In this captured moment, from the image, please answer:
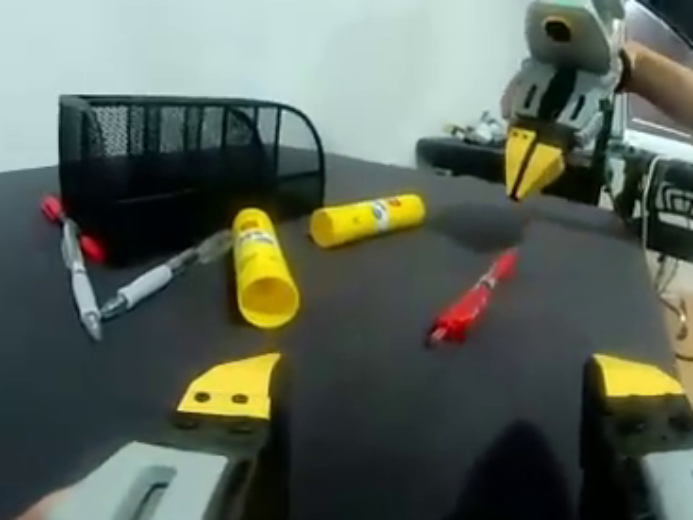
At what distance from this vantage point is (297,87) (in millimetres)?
839

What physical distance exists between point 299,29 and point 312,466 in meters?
0.871

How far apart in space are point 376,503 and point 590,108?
296mm

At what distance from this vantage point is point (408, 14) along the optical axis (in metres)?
1.047

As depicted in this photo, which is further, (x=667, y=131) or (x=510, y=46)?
(x=510, y=46)

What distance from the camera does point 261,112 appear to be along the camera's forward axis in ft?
1.347

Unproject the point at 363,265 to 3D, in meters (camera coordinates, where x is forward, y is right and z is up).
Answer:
(0.279, 0.012, -0.004)

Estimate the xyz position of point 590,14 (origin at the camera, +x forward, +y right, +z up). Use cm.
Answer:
(20.5, 16.9, 17.1)

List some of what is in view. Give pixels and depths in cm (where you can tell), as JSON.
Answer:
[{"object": "red pen", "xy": [469, 297], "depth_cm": 22.6}, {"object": "black mesh holder", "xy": [184, 161]}]

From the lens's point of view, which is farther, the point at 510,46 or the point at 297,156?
the point at 510,46

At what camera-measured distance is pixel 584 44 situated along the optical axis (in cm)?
23.0

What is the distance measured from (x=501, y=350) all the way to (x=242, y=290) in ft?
0.418

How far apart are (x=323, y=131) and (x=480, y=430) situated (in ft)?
2.996

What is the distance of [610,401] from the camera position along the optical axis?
0.078 meters

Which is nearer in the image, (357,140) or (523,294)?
(523,294)

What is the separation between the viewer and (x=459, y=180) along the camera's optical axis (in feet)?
2.087

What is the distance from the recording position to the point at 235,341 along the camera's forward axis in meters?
0.181

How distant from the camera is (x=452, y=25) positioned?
125.1 cm
